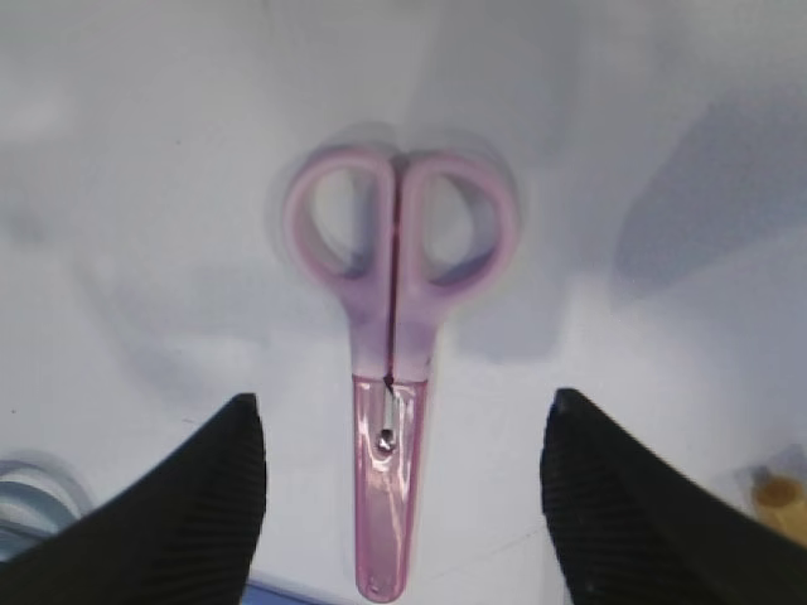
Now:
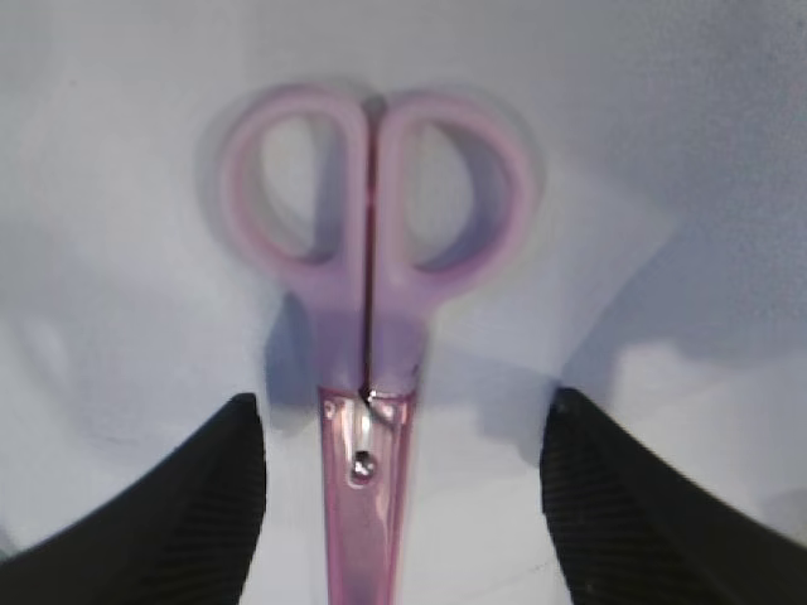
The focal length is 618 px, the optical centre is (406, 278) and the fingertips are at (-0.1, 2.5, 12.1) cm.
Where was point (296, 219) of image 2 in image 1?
[340, 246]
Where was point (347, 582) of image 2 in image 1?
[371, 544]
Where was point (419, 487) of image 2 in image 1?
[431, 462]
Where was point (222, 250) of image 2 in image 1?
[282, 269]
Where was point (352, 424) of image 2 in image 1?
[378, 406]
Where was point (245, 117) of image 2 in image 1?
[303, 171]
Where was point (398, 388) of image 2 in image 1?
[415, 376]
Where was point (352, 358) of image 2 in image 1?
[379, 352]
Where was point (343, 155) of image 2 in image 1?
[376, 198]
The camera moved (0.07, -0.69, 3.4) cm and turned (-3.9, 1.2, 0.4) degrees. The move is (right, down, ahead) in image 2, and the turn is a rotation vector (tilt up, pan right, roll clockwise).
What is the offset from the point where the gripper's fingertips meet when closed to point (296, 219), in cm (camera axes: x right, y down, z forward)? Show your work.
Same point in image 1: (340, 246)
Lens distortion: small
Without the rotation = (340, 246) rotated by (3.9, -1.2, -0.4) degrees = (326, 204)
Disparity in x = 326 − 296 = 30 px
Pixels from centre = 326 − 406 = -80 px
Depth = (focal length × move right − pixels from centre × move ahead) ÷ disparity = (618 × 0.07 − (-80) × 3.4) ÷ 30 = (43.26 − (-272)) ÷ 30 = 315.26 ÷ 30 = 10.5 cm
Right of the camera = (x − centre x) × depth ÷ focal length = (296 − 406) × 10.5 ÷ 618 = -1.9 cm
Down from the camera = (y − centre y) × depth ÷ focal length = (219 − 278) × 10.5 ÷ 618 = -1.0 cm
Offset = (right, down, depth) − fingertips = (-1.9, -1.0, 10.5) − (-0.1, 2.5, 12.1) = (-1.8, -3.5, -1.6) cm
Is that point where the fingertips would close? no
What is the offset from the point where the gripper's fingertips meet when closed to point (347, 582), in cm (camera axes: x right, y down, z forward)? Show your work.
Same point in image 1: (371, 544)
Lens distortion: small
Without the rotation = (371, 544) rotated by (3.9, -1.2, -0.4) degrees = (361, 496)
Disparity in y = 496 − 582 = -86 px
Pixels from centre = 496 − 278 = 218 px
Depth = (focal length × move down − pixels from centre × move ahead) ÷ disparity = (618 × (-0.69) − 218 × 3.4) ÷ (-86) = (-426.42 − 741.2) ÷ (-86) = -1167.62 ÷ (-86) = 13.6 cm
Right of the camera = (x − centre x) × depth ÷ focal length = (347 − 406) × 13.6 ÷ 618 = -1.3 cm
Down from the camera = (y − centre y) × depth ÷ focal length = (582 − 278) × 13.6 ÷ 618 = 6.7 cm
Offset = (right, down, depth) − fingertips = (-1.3, 6.7, 13.6) − (-0.1, 2.5, 12.1) = (-1.2, 4.2, 1.5) cm
Is that point where the fingertips would close? no
